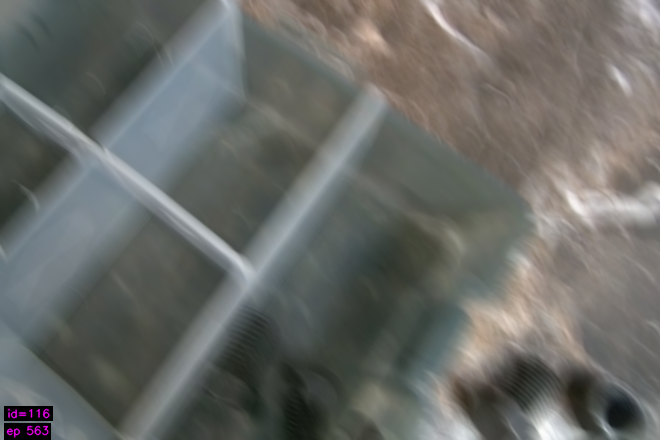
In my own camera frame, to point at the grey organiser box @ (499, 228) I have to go up.
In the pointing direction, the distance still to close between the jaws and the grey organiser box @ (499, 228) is 2.4 in.
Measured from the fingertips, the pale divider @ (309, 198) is 2.6 in away.
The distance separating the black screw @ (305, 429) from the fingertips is 2.0 in.
